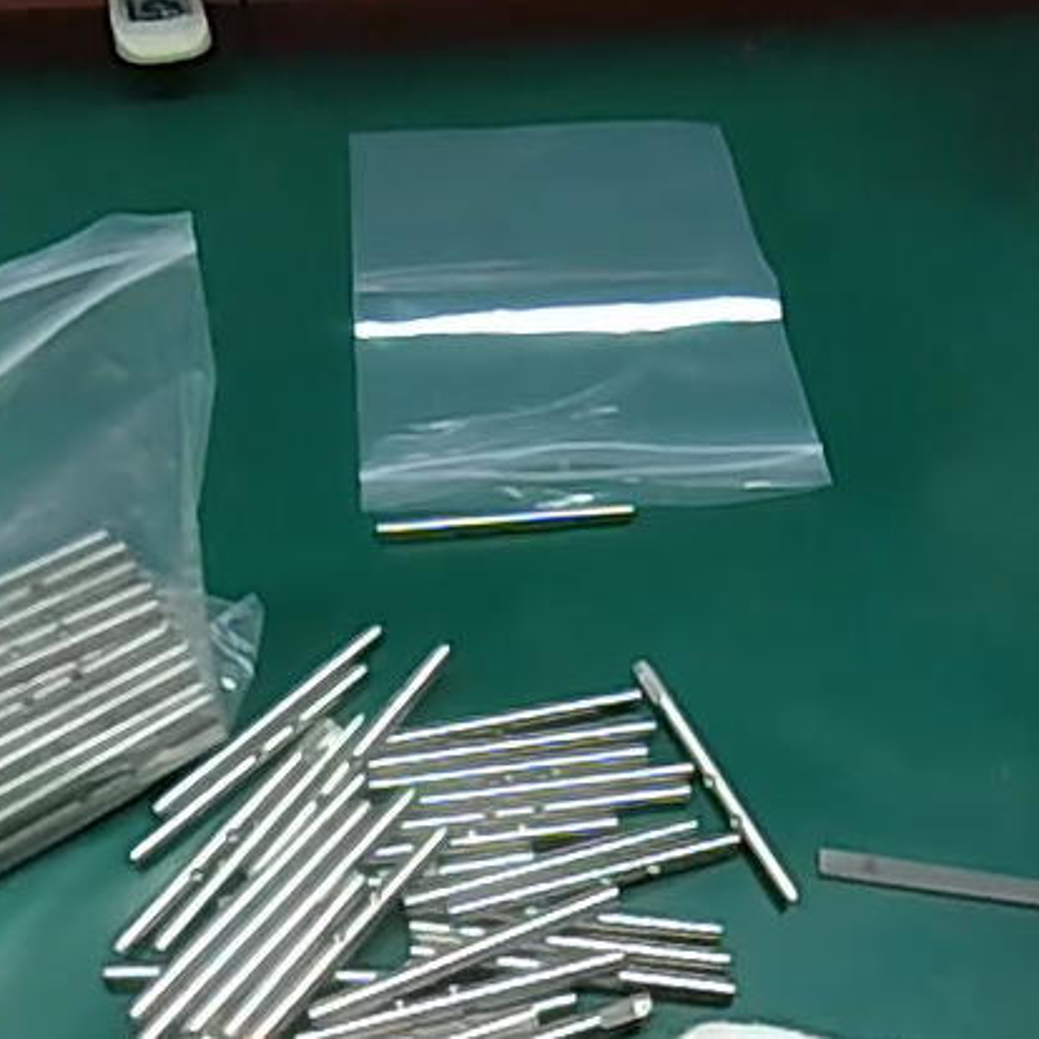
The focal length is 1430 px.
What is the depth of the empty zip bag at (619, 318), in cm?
51.3
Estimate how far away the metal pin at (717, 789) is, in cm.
38.5
